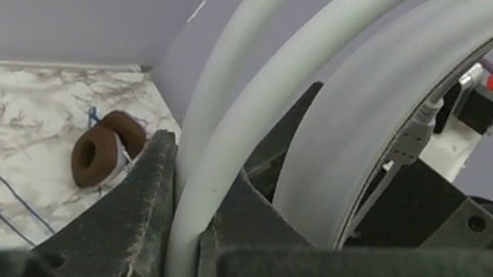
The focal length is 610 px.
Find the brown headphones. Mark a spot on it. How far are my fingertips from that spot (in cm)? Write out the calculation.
Where the fingertips would meet: pixel (193, 144), depth ≈ 14.9 cm
Brown headphones: pixel (96, 151), depth ≈ 80.5 cm
Forward = object depth - fingertip depth = 80.5 - 14.9 = 65.6 cm
Right of the fingertips ≈ -16.1 cm
Down from the fingertips ≈ 9.2 cm
Total distance = √(forward² + right² + down²) = √(65.6² + (-16.1)² + 9.2²) = 68.2 cm
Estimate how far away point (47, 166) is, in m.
0.804
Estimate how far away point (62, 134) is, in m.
0.863
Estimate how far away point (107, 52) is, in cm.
102.7
